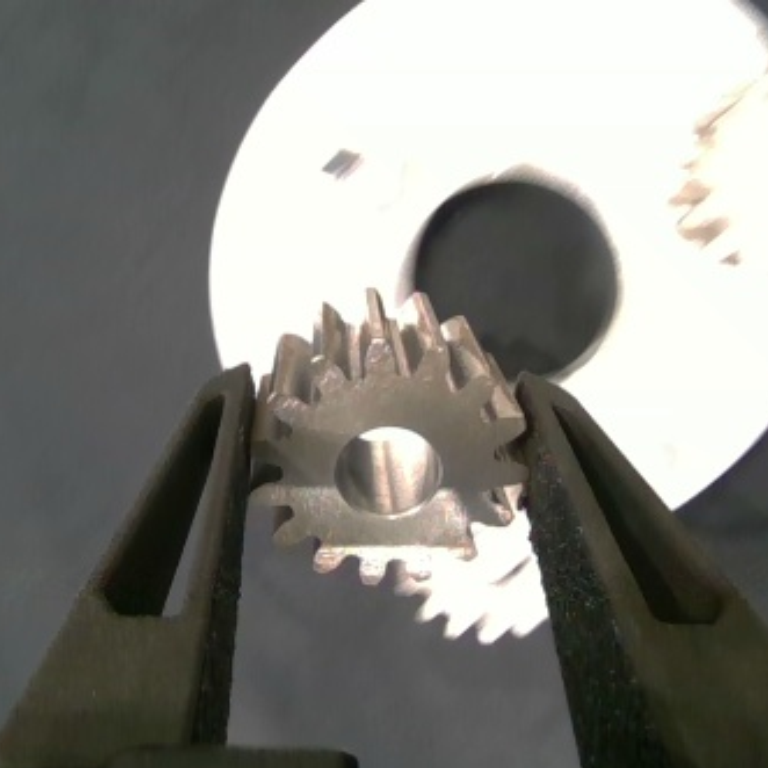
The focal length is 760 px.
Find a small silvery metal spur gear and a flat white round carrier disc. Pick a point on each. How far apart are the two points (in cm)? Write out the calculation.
Small silvery metal spur gear: pixel (384, 465), depth ~ 11.8 cm
Flat white round carrier disc: pixel (298, 209), depth ~ 17.2 cm
Difference in the image plane ~ 5.7 cm
Depth difference = 17.2 - 11.8 = 5.4 cm
Distance = sqrt(difference in the image plane**2 + depth difference**2) = sqrt(5.7**2 + 5.4**2) = 7.9 cm
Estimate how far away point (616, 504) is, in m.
0.09
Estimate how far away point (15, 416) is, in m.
0.20
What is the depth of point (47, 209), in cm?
18.5
